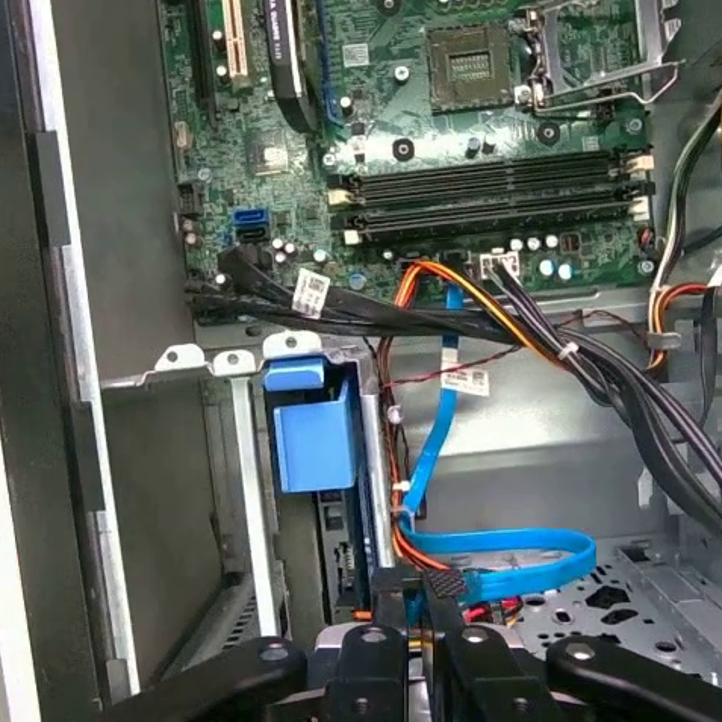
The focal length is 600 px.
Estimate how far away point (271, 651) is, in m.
0.107
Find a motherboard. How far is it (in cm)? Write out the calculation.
Location: (359, 135)
Endpoints: (174, 147), (648, 147)
Size in pixels = 648 - 174 = 474 px
Physical size ≈ 24.5 cm
Distance = focal length × physical size / size in pixels = 600 × 24.5 / 474 = 31.0 cm
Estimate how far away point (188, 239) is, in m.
0.310
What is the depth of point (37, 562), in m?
0.168
